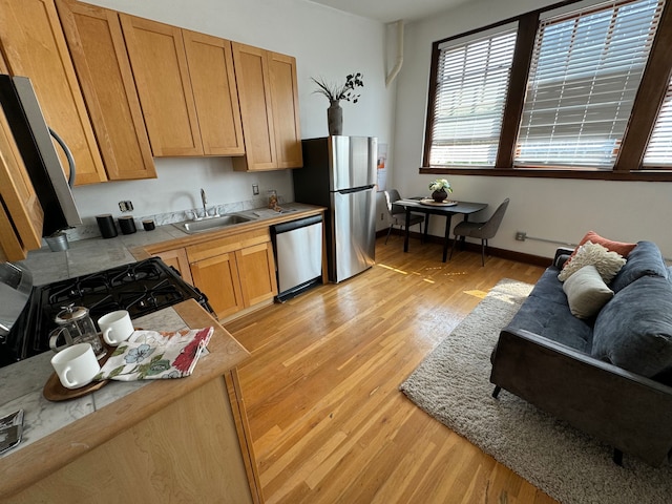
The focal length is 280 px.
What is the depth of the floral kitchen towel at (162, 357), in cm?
79.6
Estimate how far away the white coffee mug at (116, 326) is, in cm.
85.9
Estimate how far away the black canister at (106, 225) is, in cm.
209.6
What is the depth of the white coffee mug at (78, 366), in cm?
69.4
